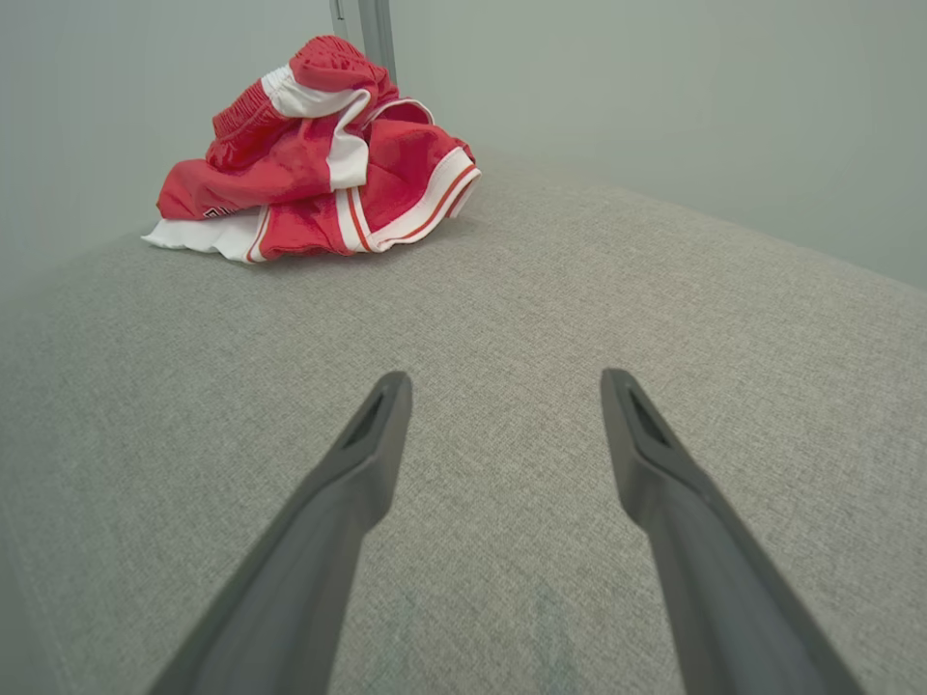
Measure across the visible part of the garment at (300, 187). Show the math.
True size ≈ 13.8 cm
Edge pixels: (220, 114), (370, 251)
Size in the image = sqrt((370 - 220)^2 + (251 - 114)^2) = 203 px
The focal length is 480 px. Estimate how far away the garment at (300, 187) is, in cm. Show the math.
Depth = focal length * true size / size in the image = 480 * 13.8 / 203 = 32.6 cm
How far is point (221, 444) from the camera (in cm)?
22.2
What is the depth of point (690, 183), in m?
0.68
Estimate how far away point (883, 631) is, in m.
0.15
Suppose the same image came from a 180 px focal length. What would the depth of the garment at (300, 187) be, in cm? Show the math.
Depth = focal length * true size / size in the image = 180 * 13.8 / 203 = 12.2 cm
